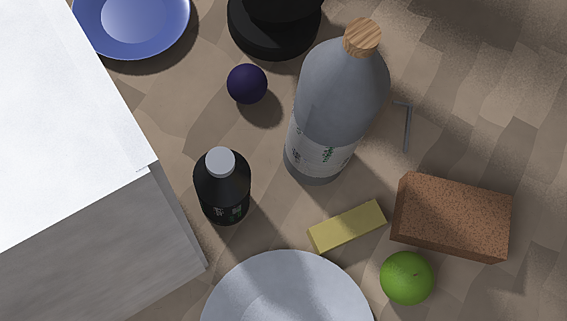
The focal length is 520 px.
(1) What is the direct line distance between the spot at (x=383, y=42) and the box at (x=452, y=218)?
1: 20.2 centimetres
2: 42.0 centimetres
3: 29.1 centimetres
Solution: 3
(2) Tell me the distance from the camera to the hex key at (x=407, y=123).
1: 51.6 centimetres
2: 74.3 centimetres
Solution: 2
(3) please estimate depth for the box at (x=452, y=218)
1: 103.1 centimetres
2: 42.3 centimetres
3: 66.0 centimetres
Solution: 3
